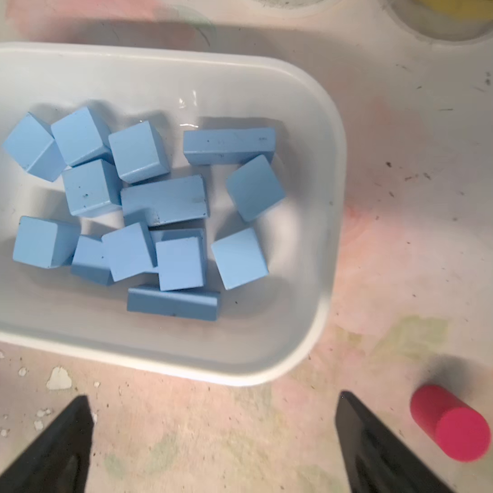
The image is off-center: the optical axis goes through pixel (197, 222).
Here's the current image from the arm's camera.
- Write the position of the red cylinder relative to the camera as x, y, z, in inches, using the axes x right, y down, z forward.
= 5.7, 4.1, 7.1
